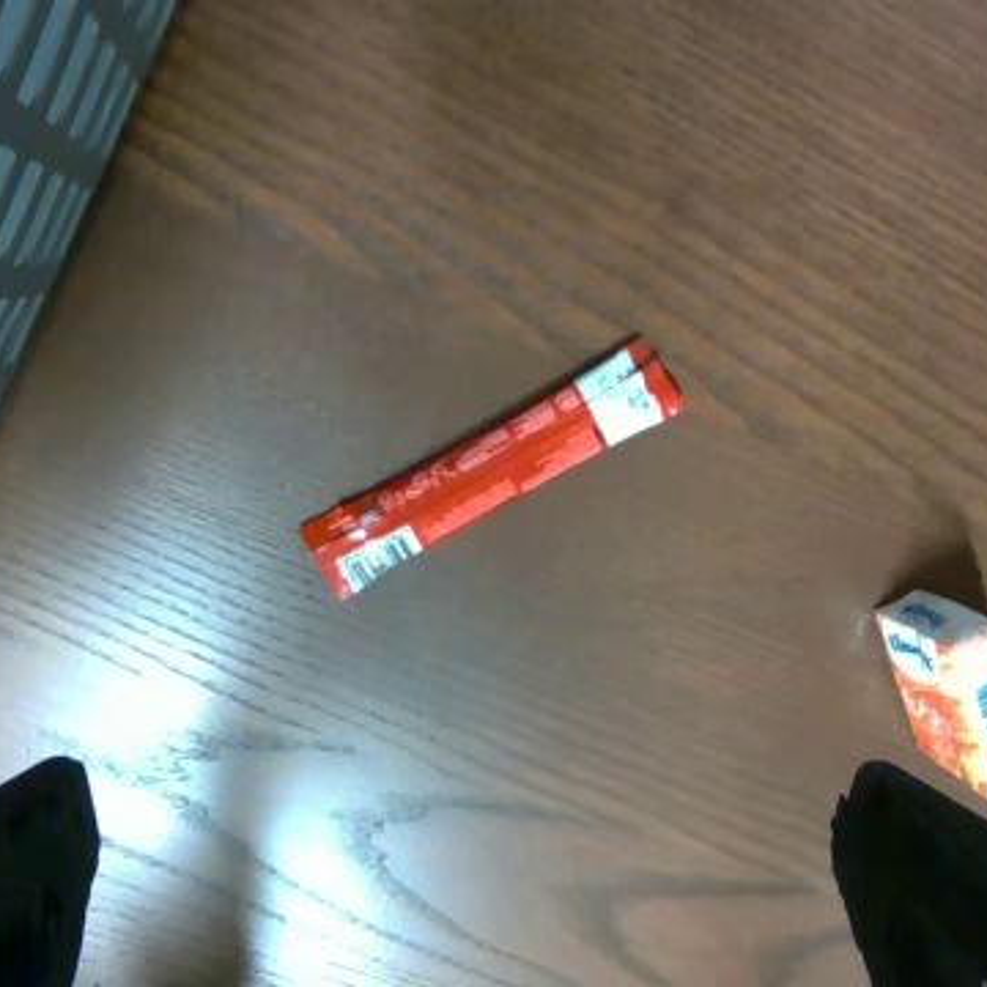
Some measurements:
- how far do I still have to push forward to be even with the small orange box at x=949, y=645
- 209mm
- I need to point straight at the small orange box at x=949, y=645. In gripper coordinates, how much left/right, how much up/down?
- right: 189mm, down: 130mm
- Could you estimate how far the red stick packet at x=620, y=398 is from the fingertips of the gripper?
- 275mm
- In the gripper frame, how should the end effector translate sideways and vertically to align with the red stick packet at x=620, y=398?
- right: 64mm, down: 49mm
